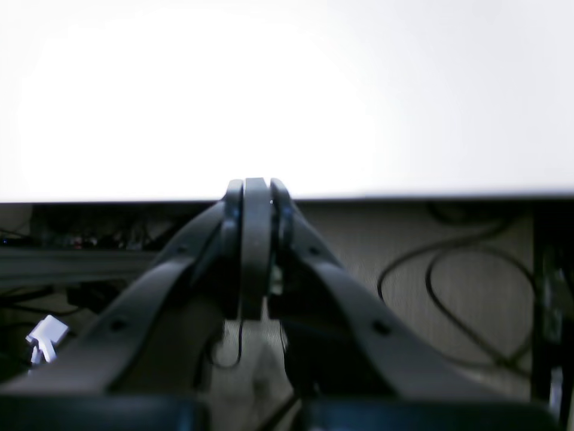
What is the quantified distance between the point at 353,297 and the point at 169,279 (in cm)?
4.2

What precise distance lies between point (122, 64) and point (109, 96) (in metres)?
0.030

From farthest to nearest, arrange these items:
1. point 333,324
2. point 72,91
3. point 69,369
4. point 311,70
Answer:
point 72,91 > point 311,70 > point 333,324 > point 69,369

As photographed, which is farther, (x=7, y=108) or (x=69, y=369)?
(x=7, y=108)

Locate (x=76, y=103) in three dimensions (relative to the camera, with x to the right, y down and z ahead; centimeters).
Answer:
(-21.2, -11.2, 30.8)

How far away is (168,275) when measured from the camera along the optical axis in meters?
0.074

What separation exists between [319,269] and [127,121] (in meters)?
0.256

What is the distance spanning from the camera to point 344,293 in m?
0.073

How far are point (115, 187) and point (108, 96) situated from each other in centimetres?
8.7

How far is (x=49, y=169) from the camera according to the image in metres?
0.321

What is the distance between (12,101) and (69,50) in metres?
0.120

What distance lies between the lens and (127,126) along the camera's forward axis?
270 millimetres

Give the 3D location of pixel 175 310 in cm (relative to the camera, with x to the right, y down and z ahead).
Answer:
(-2.5, 2.2, 7.2)

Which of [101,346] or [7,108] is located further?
[7,108]

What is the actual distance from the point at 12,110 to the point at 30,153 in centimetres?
7.5

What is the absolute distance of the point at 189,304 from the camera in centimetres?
7.9

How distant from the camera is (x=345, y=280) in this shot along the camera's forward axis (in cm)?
7.8

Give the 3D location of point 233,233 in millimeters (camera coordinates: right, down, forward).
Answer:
(-16, 5, 94)

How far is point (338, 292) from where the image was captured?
0.073m

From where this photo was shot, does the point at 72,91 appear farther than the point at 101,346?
Yes

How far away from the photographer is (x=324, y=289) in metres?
0.076

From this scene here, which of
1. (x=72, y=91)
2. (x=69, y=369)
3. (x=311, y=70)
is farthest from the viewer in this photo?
(x=72, y=91)

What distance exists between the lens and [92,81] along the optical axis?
0.976 ft
